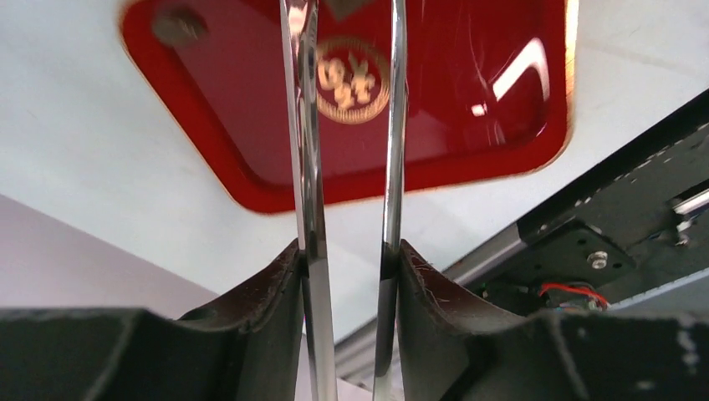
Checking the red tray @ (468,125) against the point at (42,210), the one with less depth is the red tray @ (468,125).
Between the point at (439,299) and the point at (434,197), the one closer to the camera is the point at (439,299).
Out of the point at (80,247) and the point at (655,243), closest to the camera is the point at (655,243).
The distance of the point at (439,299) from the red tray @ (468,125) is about 0.172 metres.
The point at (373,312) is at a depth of 0.402 metres.
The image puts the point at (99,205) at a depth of 0.358 metres.
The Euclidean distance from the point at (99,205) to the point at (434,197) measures 0.329 metres.
